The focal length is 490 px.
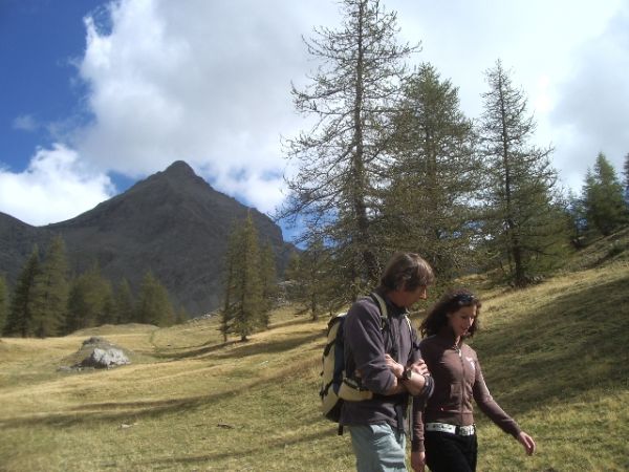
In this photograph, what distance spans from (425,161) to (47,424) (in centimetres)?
1800

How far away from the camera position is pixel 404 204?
1560cm

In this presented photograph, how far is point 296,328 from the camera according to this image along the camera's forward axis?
45.5 m

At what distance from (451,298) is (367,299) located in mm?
1220

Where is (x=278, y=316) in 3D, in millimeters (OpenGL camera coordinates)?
(-5410, -11997, -74000)

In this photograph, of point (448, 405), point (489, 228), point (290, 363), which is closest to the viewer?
point (448, 405)

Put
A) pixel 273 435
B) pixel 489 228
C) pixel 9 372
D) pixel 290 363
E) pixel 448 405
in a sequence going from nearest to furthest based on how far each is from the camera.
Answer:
pixel 448 405
pixel 273 435
pixel 290 363
pixel 489 228
pixel 9 372

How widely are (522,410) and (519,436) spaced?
5.69m

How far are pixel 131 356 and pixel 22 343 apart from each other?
450 inches

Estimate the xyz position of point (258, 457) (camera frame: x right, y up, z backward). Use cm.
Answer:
(-116, -458, -1022)

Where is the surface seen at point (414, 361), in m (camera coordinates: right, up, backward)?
(0.74, -0.93, -3.67)

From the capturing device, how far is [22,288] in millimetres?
63438

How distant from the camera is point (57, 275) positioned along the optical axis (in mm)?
66312

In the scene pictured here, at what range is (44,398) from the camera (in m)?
22.1

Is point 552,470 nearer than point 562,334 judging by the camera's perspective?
Yes

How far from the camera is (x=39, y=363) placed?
38500mm

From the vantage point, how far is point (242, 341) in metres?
44.3

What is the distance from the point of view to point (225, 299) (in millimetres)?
48062

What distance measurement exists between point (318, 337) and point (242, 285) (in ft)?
56.0

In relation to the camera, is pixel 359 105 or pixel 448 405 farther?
pixel 359 105

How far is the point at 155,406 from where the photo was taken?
18328mm

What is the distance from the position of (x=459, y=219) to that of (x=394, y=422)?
754 inches

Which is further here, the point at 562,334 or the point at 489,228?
the point at 489,228
